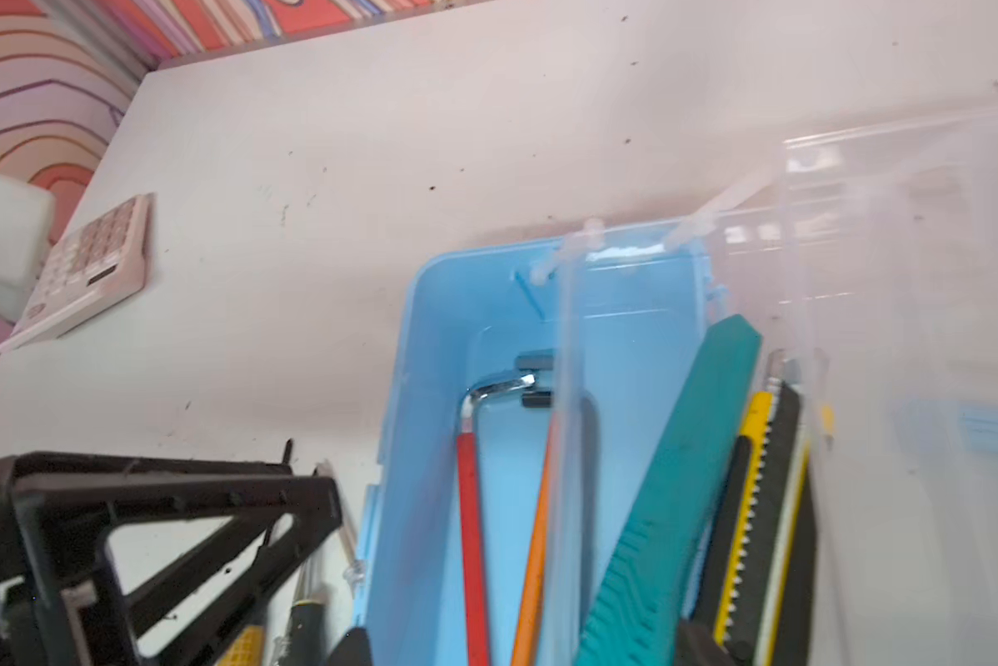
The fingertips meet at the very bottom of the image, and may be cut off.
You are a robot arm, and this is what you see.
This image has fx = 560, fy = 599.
how far is the teal cutter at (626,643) off the gripper centerline, left or right, in centimetres? Tell me briefly.
Answer:
3.9 cm right, approximately.
If we only count the gripper's forward direction, how far is the teal cutter from the fingertips, in centimetres? Tell me briefly.
Answer:
Something like 6.1 cm.
